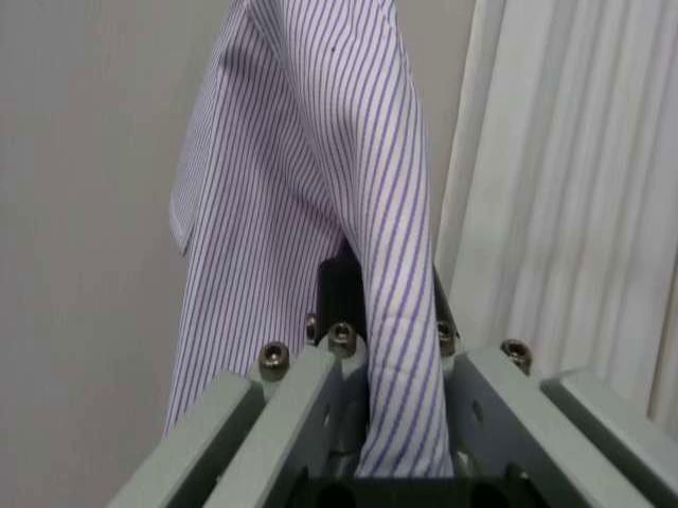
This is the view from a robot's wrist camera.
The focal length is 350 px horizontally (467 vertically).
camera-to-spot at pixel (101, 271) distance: 0.376 m.
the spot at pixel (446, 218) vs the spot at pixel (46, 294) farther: The spot at pixel (446, 218).
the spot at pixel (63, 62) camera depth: 0.343 m.
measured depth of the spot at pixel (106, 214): 0.375 m.
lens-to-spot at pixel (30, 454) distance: 0.360 m.
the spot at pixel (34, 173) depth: 0.340 m.
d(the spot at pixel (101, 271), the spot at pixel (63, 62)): 0.163 m.
